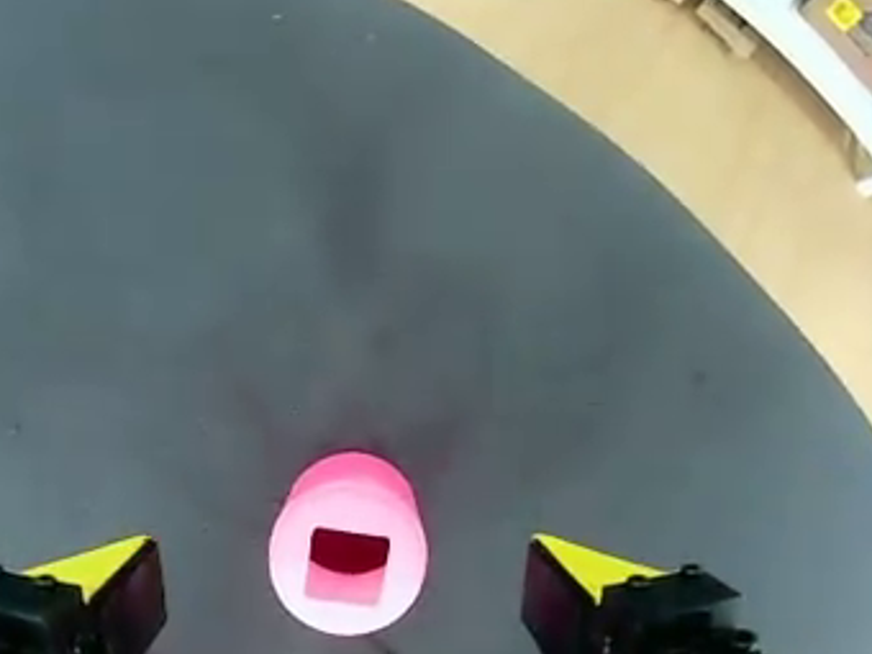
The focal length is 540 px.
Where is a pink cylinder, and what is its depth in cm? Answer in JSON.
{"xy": [347, 547], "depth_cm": 11.3}
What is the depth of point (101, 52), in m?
0.173
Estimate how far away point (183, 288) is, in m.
0.166
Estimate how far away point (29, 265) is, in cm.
16.8
